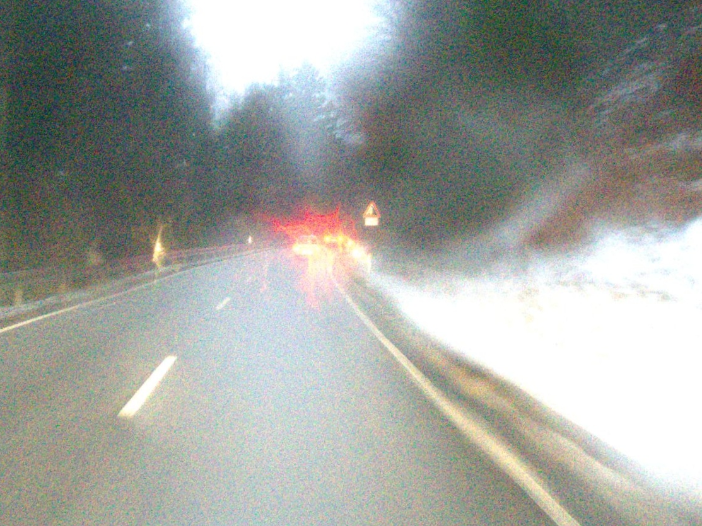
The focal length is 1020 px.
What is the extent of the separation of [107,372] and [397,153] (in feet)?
116

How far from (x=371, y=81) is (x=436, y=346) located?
32.3 meters

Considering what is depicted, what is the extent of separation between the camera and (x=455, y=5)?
86.4 ft

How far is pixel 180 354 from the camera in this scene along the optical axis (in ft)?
40.6

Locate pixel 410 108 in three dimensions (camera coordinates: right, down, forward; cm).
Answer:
(263, -652, 4523)

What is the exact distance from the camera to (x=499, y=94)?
27863 millimetres

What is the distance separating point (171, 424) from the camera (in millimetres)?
8301

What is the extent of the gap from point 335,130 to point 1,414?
37592mm

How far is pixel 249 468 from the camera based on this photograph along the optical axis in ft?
22.0

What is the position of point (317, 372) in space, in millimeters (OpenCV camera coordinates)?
(-368, 1149, 11213)

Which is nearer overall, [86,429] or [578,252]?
[86,429]

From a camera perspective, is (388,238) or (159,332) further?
(388,238)

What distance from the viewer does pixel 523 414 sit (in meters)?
9.05

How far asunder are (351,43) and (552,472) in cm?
4747

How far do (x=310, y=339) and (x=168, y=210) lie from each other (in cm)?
4839

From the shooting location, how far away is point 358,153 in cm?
4543

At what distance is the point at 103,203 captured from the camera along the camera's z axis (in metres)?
44.5

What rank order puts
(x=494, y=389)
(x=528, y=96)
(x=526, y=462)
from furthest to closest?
1. (x=528, y=96)
2. (x=494, y=389)
3. (x=526, y=462)

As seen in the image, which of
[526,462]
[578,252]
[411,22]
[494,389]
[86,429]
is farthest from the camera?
[411,22]

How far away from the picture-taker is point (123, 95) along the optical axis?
4689 centimetres

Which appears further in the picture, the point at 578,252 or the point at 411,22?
the point at 411,22

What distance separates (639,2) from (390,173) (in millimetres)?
23567

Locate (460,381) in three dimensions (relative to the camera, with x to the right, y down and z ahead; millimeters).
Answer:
(1162, 1199, 10981)
